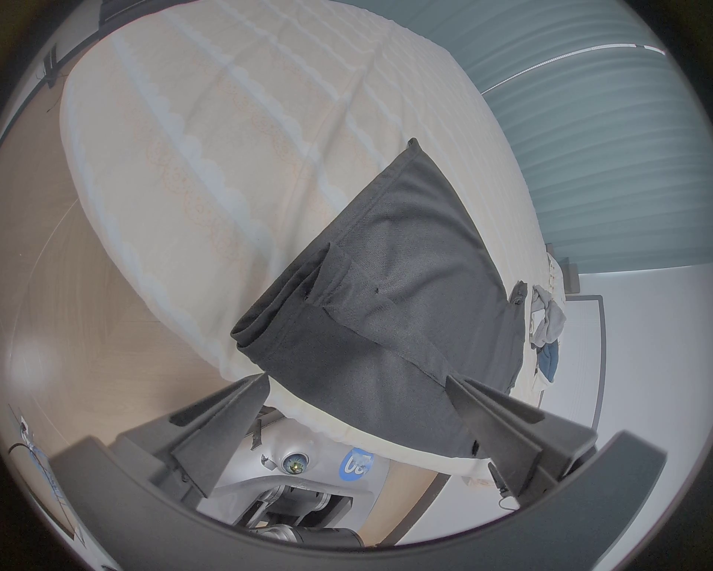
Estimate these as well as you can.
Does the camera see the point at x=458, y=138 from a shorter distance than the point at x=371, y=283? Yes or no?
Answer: No
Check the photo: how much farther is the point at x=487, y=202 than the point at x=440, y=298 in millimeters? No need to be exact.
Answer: 129
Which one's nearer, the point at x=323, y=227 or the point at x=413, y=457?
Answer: point at x=323, y=227
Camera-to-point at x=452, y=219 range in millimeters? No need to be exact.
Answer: 231
